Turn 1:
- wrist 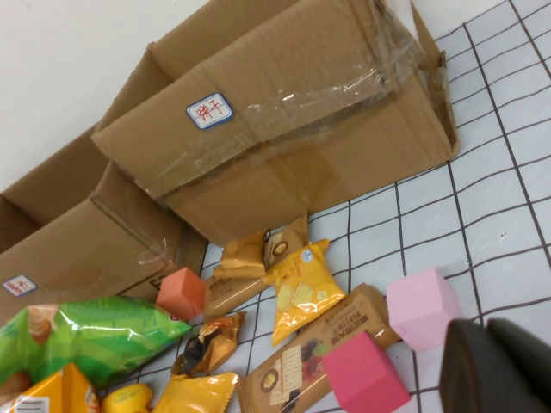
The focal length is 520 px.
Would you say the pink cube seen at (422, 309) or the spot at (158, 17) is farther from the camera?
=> The spot at (158, 17)
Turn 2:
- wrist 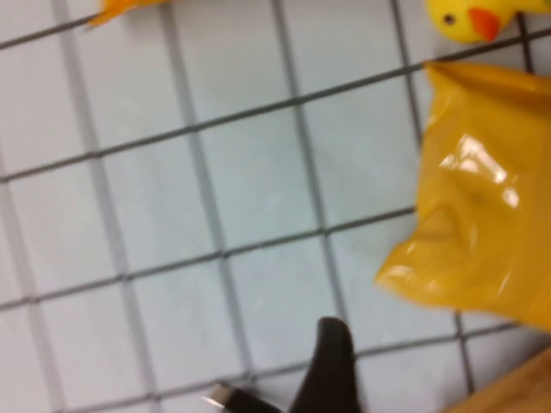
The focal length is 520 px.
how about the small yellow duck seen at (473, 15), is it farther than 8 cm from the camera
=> Yes
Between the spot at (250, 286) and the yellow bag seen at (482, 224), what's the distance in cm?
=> 8.8 cm
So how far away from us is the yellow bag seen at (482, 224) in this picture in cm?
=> 17.7 cm
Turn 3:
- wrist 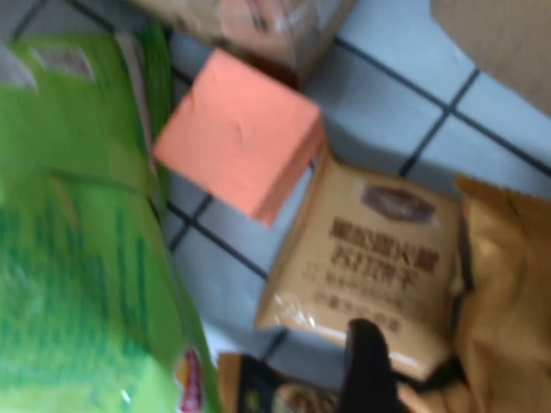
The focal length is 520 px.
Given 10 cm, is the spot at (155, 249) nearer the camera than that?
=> No
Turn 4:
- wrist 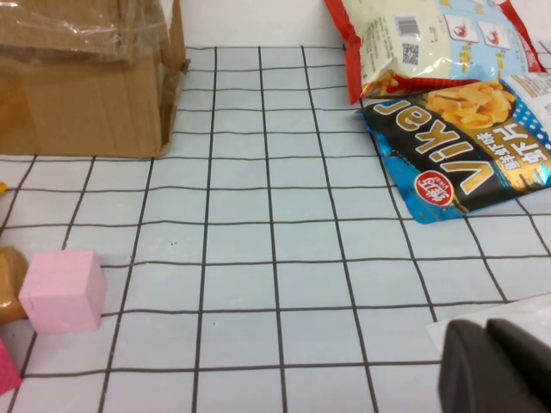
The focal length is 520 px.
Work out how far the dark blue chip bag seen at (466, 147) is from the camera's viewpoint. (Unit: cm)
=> 42.4 cm
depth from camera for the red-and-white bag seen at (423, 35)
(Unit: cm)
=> 48.2 cm
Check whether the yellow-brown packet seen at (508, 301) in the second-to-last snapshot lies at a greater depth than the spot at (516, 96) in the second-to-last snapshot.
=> No
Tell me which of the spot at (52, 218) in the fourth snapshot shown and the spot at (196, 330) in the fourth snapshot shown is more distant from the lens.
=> The spot at (52, 218) in the fourth snapshot shown
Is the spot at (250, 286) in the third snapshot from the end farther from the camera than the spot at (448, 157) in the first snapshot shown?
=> No
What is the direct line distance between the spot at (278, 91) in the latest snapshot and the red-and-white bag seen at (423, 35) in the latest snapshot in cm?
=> 14.8 cm
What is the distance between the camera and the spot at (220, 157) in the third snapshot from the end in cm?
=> 20.1 cm
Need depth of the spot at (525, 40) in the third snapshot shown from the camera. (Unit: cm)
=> 13.5 cm
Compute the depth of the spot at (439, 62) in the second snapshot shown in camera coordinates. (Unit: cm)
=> 18.6 cm
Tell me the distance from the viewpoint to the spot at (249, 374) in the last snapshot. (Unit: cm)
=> 30.5 cm
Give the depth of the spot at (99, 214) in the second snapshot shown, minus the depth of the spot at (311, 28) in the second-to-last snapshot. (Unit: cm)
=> 6.9 cm
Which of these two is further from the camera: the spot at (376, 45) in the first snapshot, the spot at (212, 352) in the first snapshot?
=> The spot at (212, 352) in the first snapshot
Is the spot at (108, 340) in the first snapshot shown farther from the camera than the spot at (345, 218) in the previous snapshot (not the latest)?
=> Yes
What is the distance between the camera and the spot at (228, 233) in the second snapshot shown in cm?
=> 20.4 cm
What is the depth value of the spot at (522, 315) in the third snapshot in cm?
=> 12.9 cm
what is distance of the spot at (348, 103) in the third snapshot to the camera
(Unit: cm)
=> 17.9 cm
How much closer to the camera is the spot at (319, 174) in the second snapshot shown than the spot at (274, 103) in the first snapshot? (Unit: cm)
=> 21.6 cm
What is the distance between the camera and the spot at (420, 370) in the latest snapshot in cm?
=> 31.3 cm
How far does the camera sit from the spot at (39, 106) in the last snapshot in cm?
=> 40.3 cm
